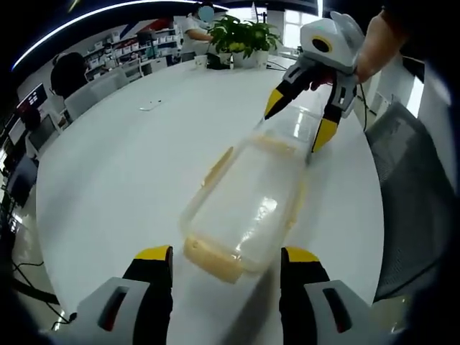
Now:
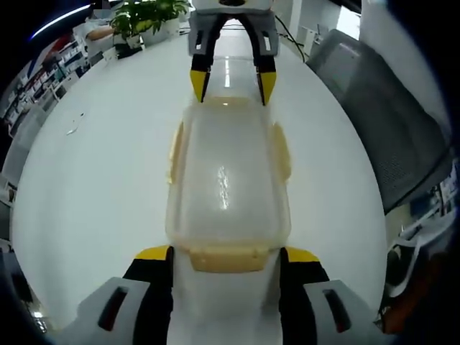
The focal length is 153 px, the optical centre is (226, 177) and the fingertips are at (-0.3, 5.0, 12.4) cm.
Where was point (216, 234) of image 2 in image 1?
[215, 235]
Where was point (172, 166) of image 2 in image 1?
[210, 174]
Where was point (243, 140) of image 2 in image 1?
[274, 181]
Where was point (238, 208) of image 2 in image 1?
[242, 228]
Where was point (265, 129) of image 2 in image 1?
[296, 181]
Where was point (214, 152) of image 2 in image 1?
[247, 179]
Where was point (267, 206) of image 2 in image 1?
[264, 238]
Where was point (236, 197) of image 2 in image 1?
[245, 219]
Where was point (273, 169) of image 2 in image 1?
[285, 213]
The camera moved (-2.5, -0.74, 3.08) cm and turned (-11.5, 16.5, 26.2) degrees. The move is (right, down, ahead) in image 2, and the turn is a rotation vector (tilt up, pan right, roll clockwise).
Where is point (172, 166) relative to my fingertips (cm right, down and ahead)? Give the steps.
Match in image 1: (210, 174)
Lens distortion: too large to triangulate
Estimated depth: about 15.2 cm
Right of the camera: about -5.6 cm
Down from the camera: about -1.2 cm
From the fingertips = (right, down, depth) - fingertips = (-5.6, -1.2, 15.2) - (-0.3, 5.0, 12.4) = (-5.3, -6.2, 2.8) cm
Would closing now pinch that exact spot? no
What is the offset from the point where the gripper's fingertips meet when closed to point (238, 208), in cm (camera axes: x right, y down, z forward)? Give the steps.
Match in image 1: (242, 228)
Lens distortion: small
With the camera's turn undone = (242, 228) rotated by (11.5, -16.5, -26.2) degrees = (213, 194)
Shift in x = 213 - 238 = -25 px
Pixels from centre = 213 - 226 = -13 px
Depth = (focal length * move right - pixels from centre * move ahead) / shift = (153 * (-2.5) - (-13) * 3.08) / (-25) = (-382.5 - (-40.04)) / (-25) = -342.46 / (-25) = 13.7 cm
Right of the camera = (x - centre x) * depth / focal length = (238 - 226) * 13.7 / 153 = 1.1 cm
Down from the camera = (y - centre y) * depth / focal length = (208 - 177) * 13.7 / 153 = 2.8 cm
From the fingertips = (right, down, depth) - fingertips = (1.1, 2.8, 13.7) - (-0.3, 5.0, 12.4) = (1.4, -2.2, 1.3) cm
Would closing now pinch that exact spot? no
